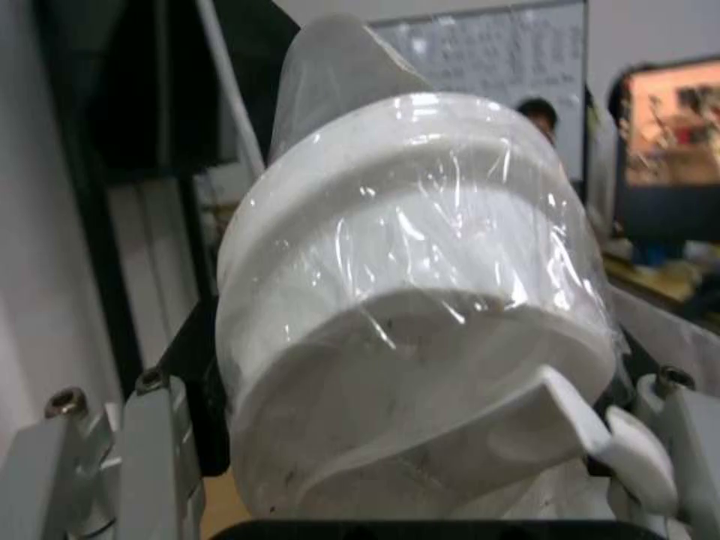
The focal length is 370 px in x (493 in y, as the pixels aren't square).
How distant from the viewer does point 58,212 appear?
738mm

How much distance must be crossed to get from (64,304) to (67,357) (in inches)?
3.18

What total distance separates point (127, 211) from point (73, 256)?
14.2 centimetres

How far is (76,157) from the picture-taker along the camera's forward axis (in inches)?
27.22

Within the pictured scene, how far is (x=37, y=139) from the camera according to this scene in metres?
0.702

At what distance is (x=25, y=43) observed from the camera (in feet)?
2.240

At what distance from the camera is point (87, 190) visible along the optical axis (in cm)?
71.0

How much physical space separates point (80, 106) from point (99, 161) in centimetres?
8.1

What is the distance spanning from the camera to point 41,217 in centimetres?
69.9

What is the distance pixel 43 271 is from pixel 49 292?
0.032 meters

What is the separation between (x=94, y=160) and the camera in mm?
712

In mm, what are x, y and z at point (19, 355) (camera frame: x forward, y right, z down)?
(630, -590, 104)

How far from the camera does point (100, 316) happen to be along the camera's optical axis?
827 mm

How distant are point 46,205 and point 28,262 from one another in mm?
98

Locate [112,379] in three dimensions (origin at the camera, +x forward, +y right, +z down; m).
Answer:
(0.844, -0.575, 0.182)

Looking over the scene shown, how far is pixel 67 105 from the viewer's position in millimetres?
667

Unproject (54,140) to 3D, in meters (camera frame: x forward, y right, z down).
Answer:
(0.736, -0.620, -0.207)
